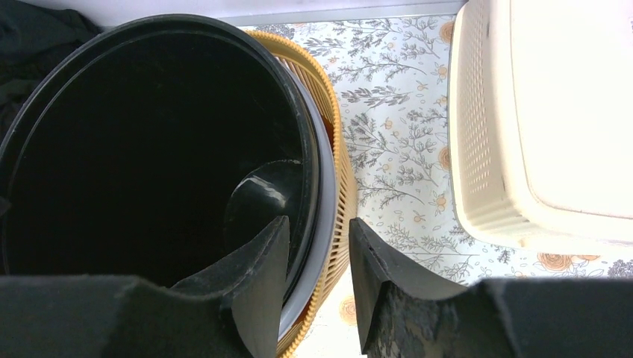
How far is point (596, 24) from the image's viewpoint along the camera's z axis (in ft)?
0.91

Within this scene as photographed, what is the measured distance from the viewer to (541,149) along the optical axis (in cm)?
26.9

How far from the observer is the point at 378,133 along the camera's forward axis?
50.3 cm

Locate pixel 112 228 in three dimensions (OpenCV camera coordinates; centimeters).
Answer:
(-19.2, 4.2, 29.6)

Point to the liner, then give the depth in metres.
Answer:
(150, 134), 0.305 metres

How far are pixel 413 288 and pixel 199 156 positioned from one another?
0.33 metres

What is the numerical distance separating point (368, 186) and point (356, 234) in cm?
37.9

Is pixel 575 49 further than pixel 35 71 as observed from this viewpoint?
No

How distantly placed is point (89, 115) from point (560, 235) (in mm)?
415

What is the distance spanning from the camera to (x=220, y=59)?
0.24m

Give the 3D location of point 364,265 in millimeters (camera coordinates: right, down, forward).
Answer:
(13, 24, 94)

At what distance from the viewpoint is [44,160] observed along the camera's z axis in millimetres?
247

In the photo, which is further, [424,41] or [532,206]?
[424,41]

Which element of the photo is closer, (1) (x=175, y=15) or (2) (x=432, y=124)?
(1) (x=175, y=15)

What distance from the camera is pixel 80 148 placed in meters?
0.27

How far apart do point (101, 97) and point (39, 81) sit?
52.3 centimetres

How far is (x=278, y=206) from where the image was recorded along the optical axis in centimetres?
42.4

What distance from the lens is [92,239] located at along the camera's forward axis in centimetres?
27.9
